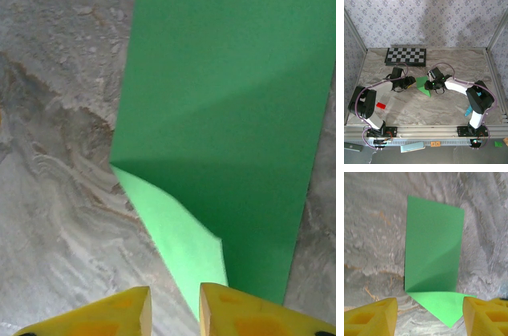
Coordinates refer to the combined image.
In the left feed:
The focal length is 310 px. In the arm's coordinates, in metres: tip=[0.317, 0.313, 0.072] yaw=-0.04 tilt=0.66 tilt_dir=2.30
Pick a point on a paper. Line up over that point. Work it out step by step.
Paper: pixel (236, 109)
Going straight down, the gripper lands at: (222, 267)
Offset right in the picture ≈ 0.004 m
Offset up in the picture ≈ 0.067 m
Picture right, in the arm's axes = (cos(yaw), sin(yaw)) = (cos(-0.04), sin(-0.04)) = (0.999, -0.040)
Picture up, in the arm's axes = (-sin(yaw), cos(yaw)) = (0.040, 0.999)
Move = offset right · picture right + offset up · picture up = 0.004 · (0.999, -0.040) + 0.067 · (0.040, 0.999) = (0.007, 0.067) m
New position = tip + move = (0.317, 0.313) + (0.007, 0.067) = (0.324, 0.380) m
Distance to move = √(0.007² + 0.067²) = 0.067 m
Already lined up (within 0.02 m)? 0.067 ≥ 0.02, so no
